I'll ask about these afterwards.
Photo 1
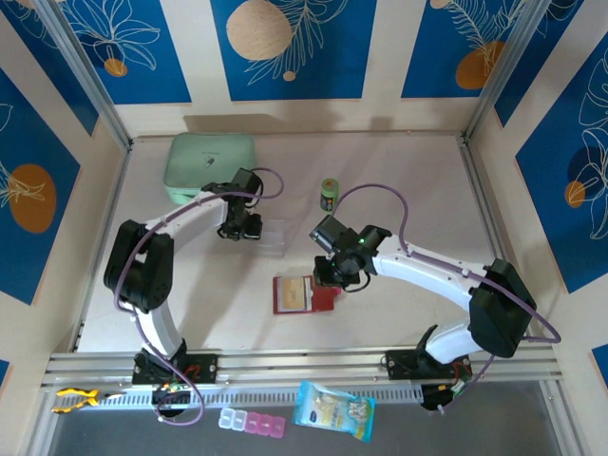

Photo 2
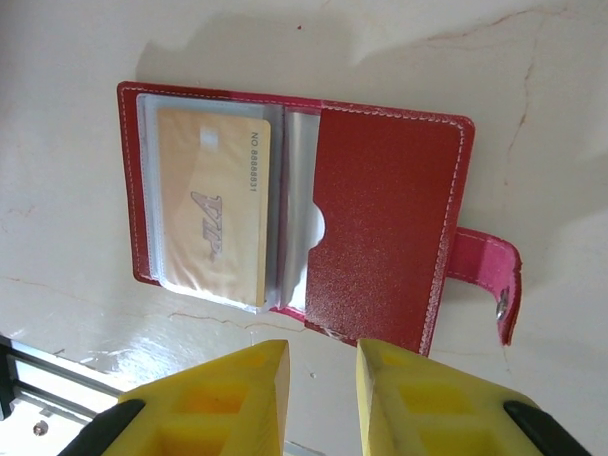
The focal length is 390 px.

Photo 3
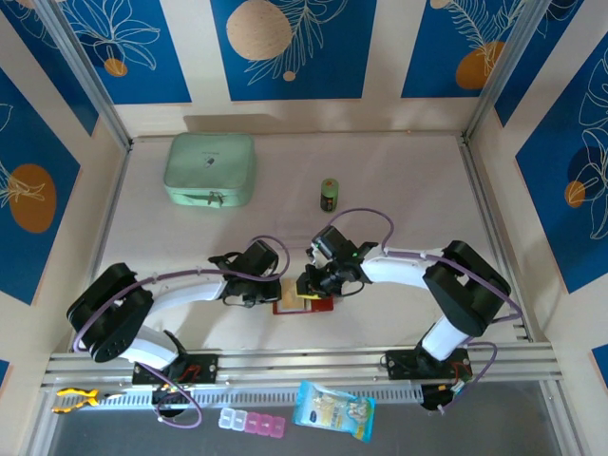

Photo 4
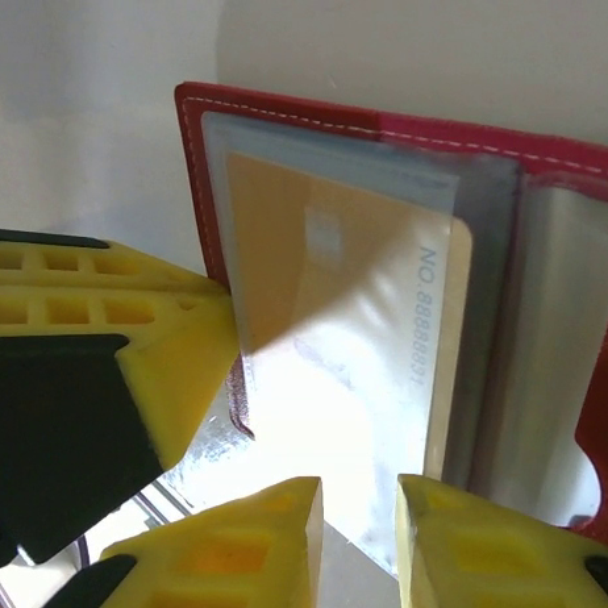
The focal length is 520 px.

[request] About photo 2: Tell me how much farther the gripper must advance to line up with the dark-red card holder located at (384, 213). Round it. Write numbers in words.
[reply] three inches
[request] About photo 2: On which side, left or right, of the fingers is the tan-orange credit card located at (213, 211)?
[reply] left
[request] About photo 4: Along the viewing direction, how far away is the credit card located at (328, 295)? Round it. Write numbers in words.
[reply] four inches
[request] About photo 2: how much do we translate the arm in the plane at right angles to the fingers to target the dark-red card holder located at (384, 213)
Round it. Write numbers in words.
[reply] right one inch, up zero inches
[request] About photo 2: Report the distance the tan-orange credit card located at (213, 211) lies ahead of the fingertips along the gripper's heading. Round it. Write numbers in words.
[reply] four inches
